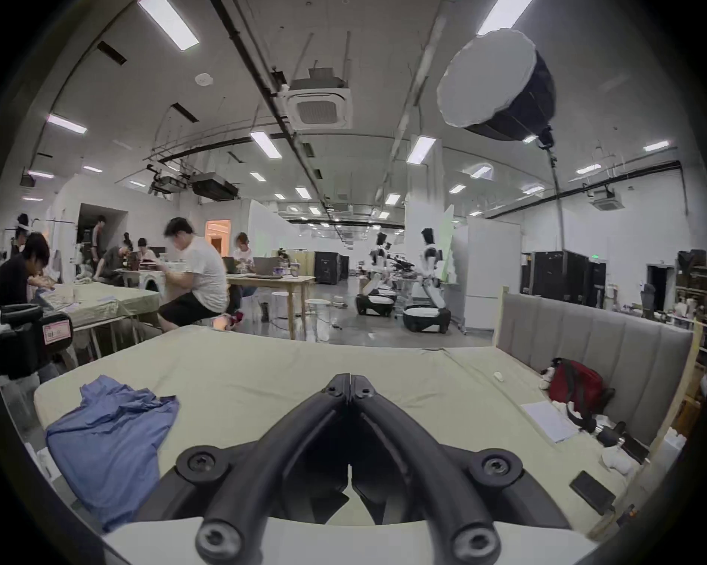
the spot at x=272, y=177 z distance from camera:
7.37 meters
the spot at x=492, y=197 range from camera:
7.08 meters
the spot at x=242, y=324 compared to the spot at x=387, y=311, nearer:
The spot at x=242, y=324
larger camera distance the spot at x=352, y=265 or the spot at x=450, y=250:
The spot at x=352, y=265
